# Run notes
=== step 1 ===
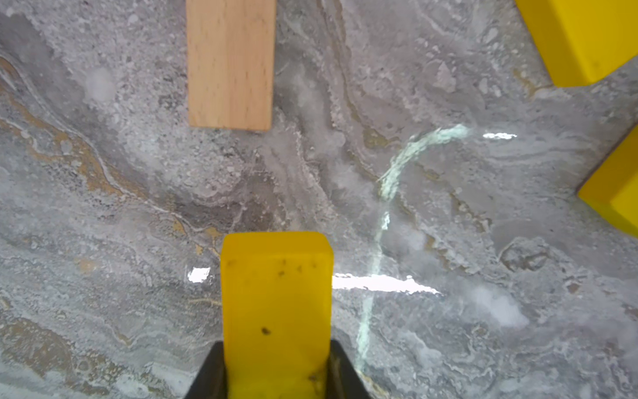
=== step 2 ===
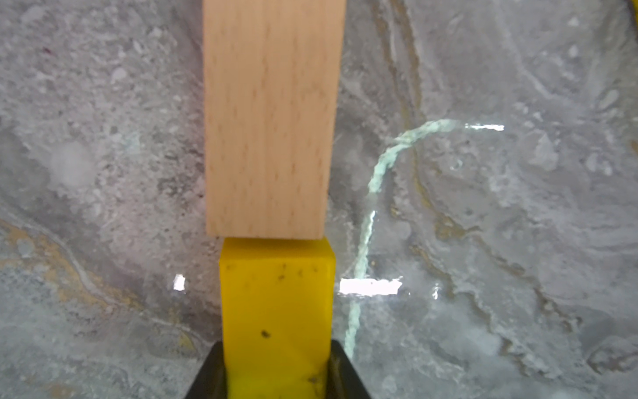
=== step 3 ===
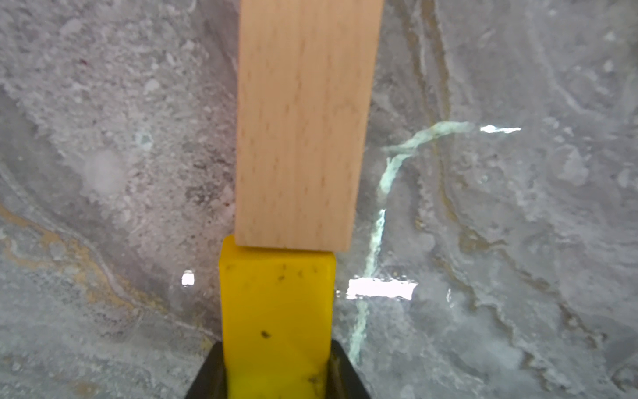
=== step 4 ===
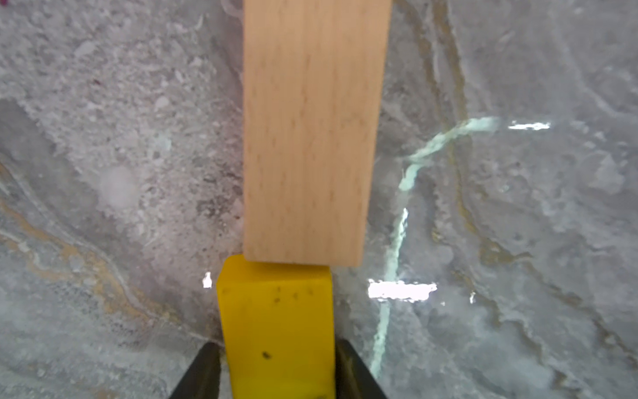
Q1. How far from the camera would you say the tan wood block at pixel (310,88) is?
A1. roughly 6.1 cm

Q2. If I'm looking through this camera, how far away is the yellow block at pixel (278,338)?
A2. roughly 7.9 cm

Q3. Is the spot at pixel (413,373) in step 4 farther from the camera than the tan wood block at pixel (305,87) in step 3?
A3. yes

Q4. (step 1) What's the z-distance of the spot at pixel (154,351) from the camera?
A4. roughly 13.7 cm

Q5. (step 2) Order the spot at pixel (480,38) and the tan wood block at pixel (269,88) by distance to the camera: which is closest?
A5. the tan wood block at pixel (269,88)

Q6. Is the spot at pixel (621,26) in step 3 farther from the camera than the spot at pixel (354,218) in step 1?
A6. no

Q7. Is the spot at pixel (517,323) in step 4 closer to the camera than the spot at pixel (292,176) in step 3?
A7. no

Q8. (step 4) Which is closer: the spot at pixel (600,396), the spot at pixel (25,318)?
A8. the spot at pixel (25,318)

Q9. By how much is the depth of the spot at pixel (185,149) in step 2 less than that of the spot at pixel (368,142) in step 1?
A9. 4.8 cm

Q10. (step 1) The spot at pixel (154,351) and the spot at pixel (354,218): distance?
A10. roughly 11.5 cm

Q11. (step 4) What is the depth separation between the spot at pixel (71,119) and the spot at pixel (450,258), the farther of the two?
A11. roughly 2.3 cm

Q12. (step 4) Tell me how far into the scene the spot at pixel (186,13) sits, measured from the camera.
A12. roughly 6.6 cm

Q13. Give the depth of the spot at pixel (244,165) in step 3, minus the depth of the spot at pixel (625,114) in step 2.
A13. -3.2 cm

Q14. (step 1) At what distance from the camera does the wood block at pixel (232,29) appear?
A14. roughly 9.1 cm

